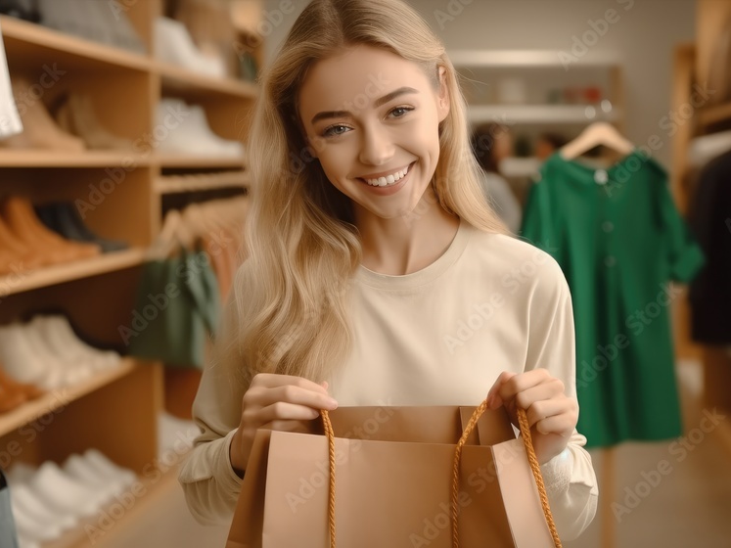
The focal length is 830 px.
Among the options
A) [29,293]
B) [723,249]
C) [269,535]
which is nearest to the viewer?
[269,535]

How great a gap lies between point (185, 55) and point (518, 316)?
272 centimetres

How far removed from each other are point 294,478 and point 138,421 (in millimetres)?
2461

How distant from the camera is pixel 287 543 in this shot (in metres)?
0.87

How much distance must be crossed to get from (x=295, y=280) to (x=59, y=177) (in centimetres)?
226

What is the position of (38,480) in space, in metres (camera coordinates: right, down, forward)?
(-1.03, 0.65, 2.64)

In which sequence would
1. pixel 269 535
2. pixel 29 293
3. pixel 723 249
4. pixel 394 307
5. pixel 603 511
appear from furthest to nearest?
pixel 723 249
pixel 29 293
pixel 603 511
pixel 394 307
pixel 269 535

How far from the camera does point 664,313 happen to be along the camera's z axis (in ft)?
8.01

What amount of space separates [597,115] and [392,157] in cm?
394

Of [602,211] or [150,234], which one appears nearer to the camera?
[602,211]

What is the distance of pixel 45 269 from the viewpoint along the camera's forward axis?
8.20 ft

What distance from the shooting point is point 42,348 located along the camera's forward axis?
2.72 meters

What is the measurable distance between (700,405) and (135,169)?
2.92 metres

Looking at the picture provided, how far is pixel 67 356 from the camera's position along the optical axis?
9.13 ft

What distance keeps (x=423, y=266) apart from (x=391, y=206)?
0.13 m

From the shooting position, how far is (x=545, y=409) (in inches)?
33.7

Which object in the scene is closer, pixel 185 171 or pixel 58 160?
pixel 58 160

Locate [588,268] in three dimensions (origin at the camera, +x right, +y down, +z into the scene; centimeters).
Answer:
(67, -2, 246)

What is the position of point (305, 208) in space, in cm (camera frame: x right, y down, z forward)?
(-8, -9, 116)

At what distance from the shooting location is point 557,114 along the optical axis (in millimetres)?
4650

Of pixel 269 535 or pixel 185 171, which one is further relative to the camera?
pixel 185 171

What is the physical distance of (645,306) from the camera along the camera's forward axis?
242 centimetres

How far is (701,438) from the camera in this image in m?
3.71
